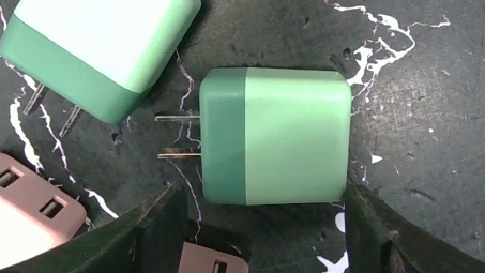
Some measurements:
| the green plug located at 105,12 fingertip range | 71 millimeters. |
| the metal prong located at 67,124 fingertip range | 76 millimeters. |
